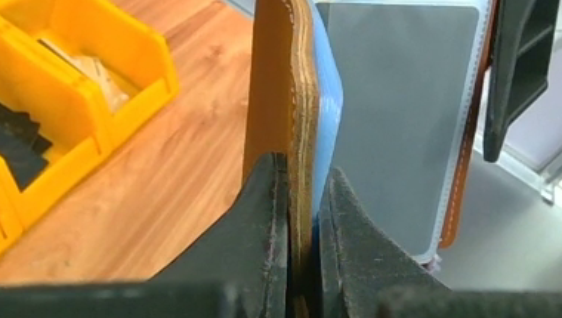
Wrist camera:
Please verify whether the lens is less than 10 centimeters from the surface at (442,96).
No.

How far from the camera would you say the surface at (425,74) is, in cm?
18.2

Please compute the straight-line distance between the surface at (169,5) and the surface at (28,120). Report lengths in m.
0.295

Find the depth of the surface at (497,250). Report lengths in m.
0.817

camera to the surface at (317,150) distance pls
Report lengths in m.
0.109

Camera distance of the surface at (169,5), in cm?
84.8

